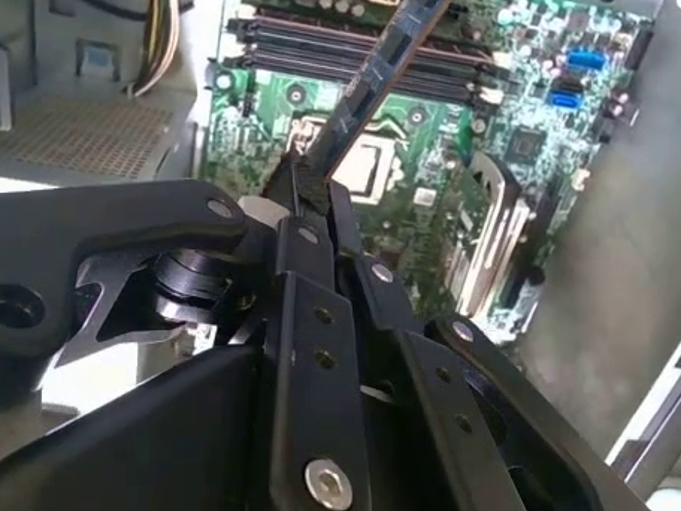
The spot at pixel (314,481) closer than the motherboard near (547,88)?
Yep.

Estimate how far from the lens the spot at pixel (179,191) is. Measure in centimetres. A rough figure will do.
It's about 11 centimetres away.

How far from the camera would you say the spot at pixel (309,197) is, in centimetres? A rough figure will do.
The depth is 15 centimetres.

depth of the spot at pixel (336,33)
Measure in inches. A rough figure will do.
About 12 inches from the camera.

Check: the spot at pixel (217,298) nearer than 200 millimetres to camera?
Yep.

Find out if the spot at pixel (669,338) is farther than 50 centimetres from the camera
Nope.

